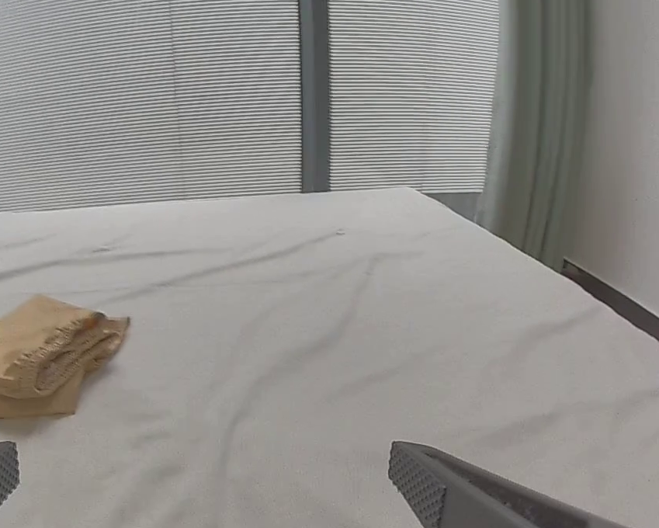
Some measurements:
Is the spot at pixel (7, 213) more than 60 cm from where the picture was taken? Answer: yes
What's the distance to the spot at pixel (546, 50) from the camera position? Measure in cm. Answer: about 139.4 cm
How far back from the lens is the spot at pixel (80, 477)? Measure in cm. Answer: about 33.3 cm
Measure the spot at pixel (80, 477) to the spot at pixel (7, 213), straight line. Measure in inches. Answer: about 49.6 in
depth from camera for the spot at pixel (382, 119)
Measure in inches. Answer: about 57.7 in
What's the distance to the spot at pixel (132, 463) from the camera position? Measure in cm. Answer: about 36.3 cm
